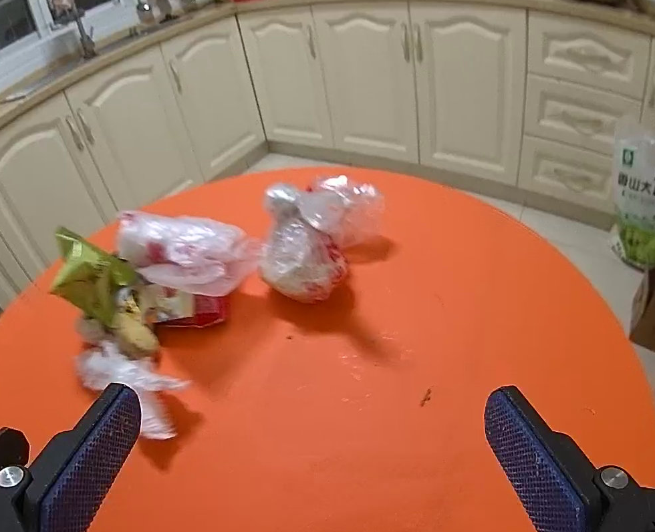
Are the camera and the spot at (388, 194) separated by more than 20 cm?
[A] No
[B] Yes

B

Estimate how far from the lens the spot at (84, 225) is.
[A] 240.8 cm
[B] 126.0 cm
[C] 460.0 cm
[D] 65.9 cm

B

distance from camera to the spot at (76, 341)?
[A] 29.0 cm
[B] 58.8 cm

A

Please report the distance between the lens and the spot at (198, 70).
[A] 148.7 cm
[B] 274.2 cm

A

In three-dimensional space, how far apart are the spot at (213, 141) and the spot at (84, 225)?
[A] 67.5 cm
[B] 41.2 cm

A

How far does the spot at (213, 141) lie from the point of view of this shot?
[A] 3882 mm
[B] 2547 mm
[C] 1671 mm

C

